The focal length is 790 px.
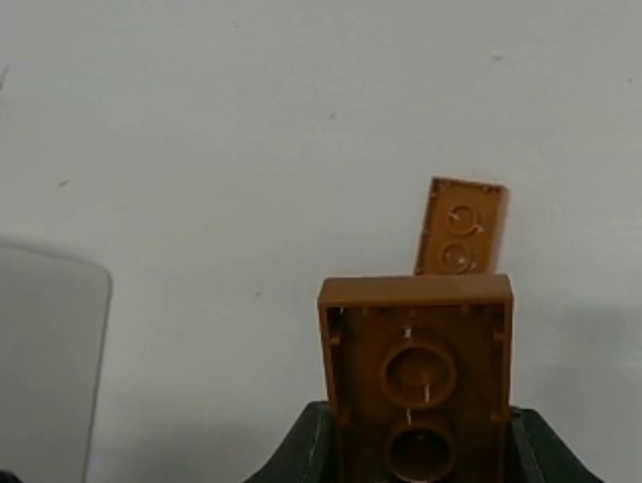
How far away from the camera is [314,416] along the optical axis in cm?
12.9

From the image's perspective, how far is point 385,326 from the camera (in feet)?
0.422

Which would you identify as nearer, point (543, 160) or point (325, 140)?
point (543, 160)

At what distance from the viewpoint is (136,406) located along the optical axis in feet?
1.266

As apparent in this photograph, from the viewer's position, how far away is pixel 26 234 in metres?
0.427

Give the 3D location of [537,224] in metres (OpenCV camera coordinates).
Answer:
(0.090, -0.007, 0.318)

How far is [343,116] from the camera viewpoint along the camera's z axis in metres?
0.362

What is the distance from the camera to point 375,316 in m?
0.128

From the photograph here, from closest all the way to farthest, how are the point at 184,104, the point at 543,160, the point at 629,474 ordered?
the point at 629,474 < the point at 543,160 < the point at 184,104

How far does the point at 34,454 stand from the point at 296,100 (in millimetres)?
194

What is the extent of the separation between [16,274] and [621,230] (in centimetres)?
24.9

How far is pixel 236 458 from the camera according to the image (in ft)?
1.184

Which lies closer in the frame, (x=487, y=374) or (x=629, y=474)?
(x=487, y=374)

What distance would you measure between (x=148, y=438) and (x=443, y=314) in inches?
11.25

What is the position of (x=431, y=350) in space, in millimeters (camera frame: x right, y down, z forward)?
(18, 18, 125)

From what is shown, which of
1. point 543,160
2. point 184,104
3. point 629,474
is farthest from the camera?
point 184,104

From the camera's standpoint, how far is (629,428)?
0.291m

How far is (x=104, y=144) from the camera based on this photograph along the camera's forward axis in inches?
16.32

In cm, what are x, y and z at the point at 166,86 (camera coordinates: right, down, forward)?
(-7.3, -7.4, 40.4)

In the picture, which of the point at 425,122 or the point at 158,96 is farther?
the point at 158,96

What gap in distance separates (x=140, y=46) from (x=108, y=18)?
2.6 cm

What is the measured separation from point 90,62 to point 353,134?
151 mm

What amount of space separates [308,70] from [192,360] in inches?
5.68
